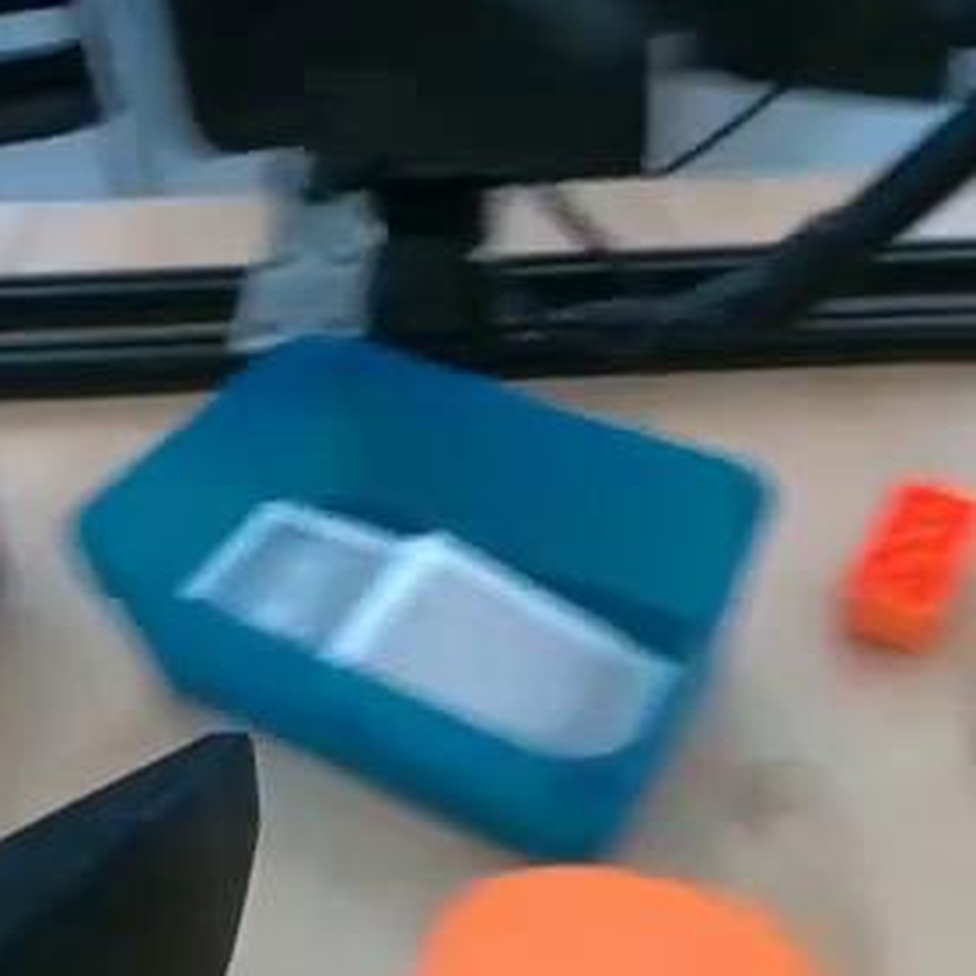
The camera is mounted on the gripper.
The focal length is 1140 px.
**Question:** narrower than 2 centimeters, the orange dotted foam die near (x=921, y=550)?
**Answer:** no

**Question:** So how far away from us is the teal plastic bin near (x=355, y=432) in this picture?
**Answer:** around 41.3 centimeters

